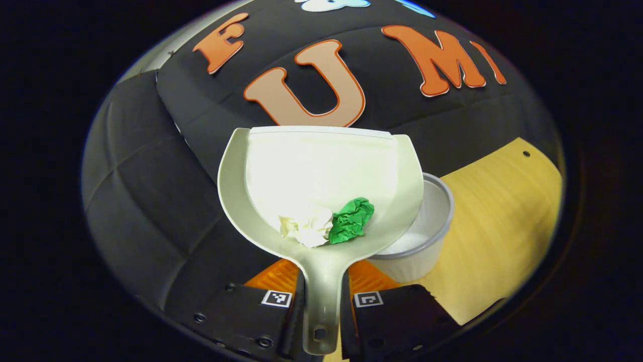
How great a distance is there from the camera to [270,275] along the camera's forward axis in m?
0.089

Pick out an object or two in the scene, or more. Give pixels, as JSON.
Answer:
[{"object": "desk", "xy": [503, 221]}, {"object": "bin", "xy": [427, 236]}, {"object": "dustpan", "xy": [321, 175]}]

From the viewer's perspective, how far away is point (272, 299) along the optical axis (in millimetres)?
58

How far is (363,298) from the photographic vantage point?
0.060m
